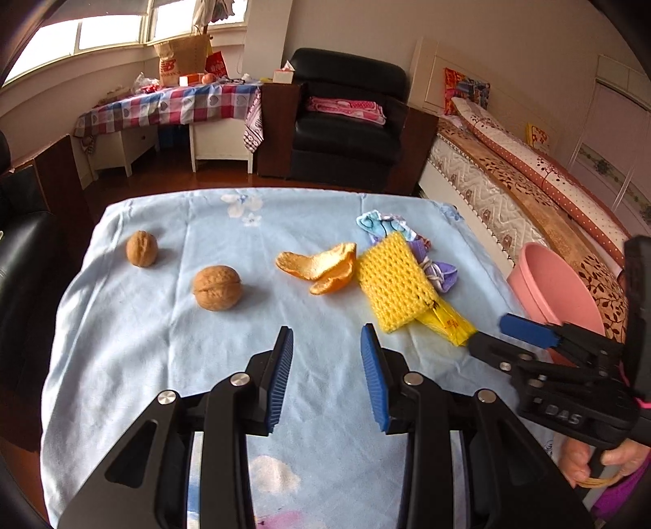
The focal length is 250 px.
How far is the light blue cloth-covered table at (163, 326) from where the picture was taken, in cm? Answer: 16.6 centimeters
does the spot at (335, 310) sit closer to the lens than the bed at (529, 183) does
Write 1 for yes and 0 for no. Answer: 1
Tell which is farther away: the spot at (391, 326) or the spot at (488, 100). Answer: The spot at (488, 100)
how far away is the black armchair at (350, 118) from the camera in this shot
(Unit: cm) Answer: 120.7 centimeters
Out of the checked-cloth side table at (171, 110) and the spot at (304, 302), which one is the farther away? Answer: The checked-cloth side table at (171, 110)
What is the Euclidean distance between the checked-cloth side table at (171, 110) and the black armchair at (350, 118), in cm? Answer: 98.4 centimeters
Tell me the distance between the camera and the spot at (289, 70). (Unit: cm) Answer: 90.5 centimeters
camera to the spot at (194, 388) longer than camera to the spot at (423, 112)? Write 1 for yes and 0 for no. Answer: 0
